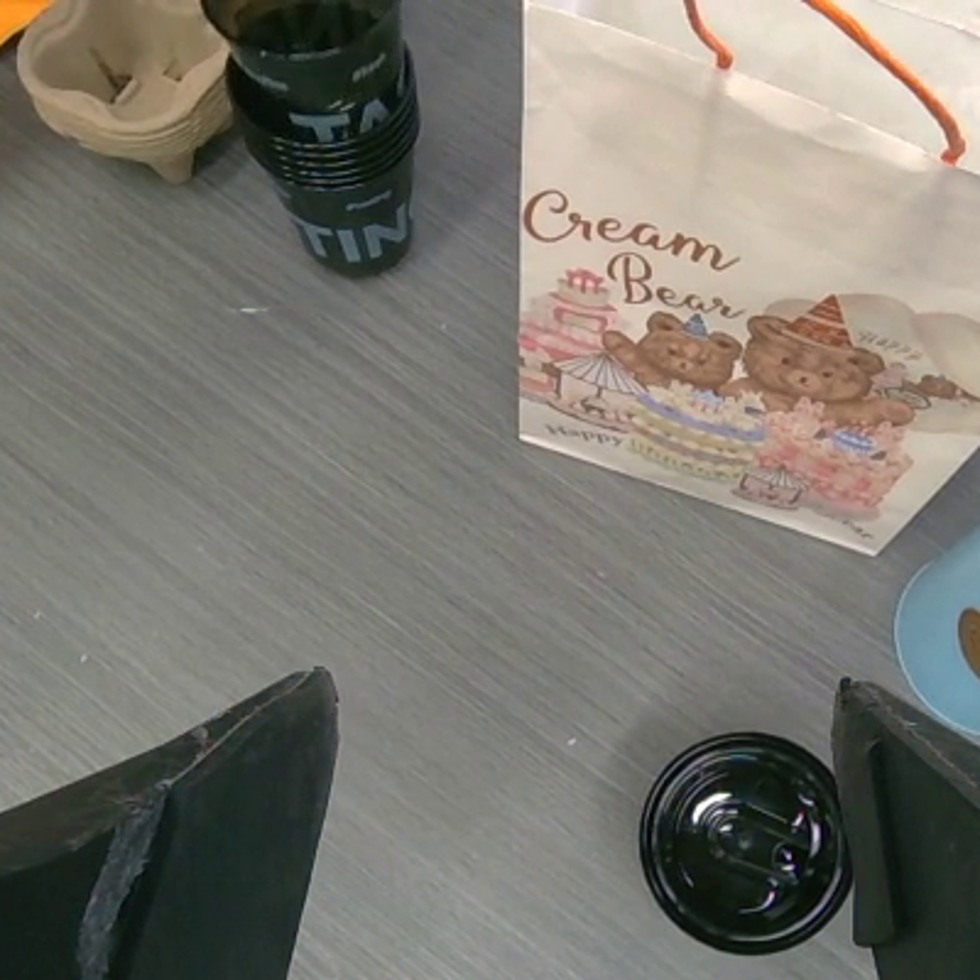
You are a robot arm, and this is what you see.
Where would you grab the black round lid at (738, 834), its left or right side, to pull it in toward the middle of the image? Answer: left
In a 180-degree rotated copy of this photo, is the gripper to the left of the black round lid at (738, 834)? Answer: no
